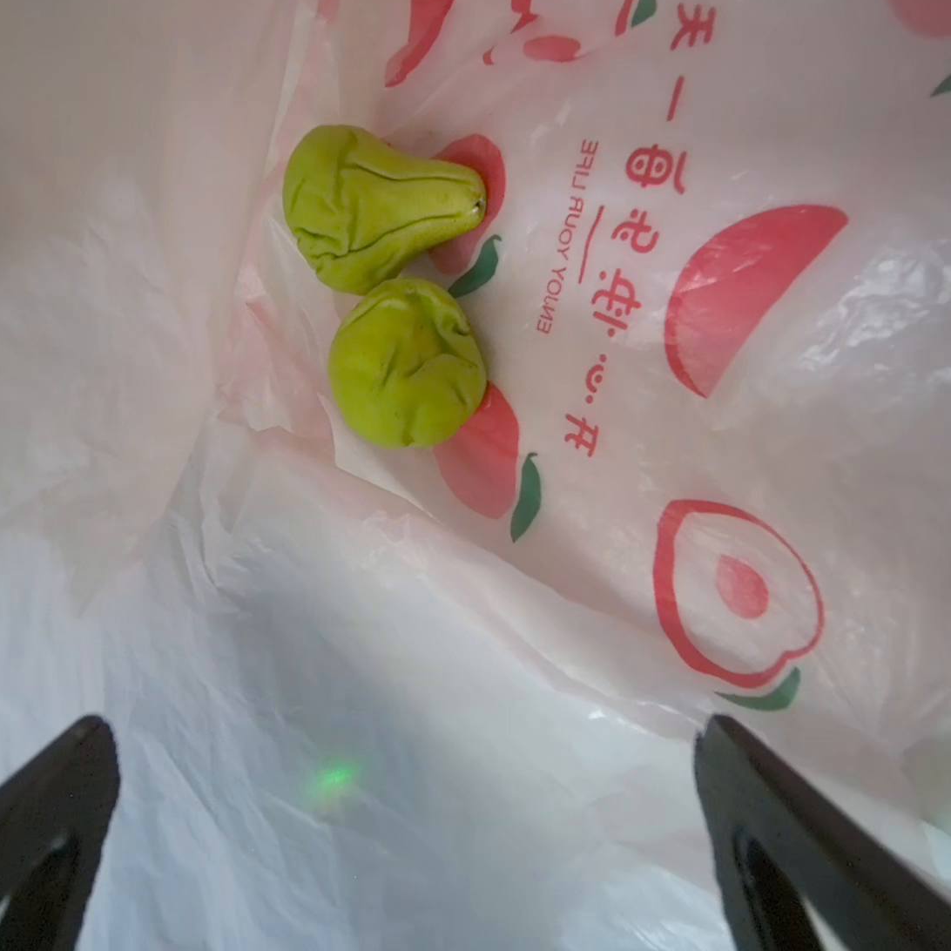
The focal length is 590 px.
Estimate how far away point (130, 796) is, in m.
0.297
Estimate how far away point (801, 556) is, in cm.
17.1
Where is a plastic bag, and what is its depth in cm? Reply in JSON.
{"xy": [738, 568], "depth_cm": 18.4}
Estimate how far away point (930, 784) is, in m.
0.156
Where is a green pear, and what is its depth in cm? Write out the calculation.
Location: (372, 205)
Edges: (283, 186), (440, 243)
Apparent size = √((440 − 283)² + (243 − 186)²) = 167 px
Real size ≈ 6.9 cm
Distance = focal length × real size ÷ apparent size = 590 × 6.9 ÷ 167 = 24.4 cm
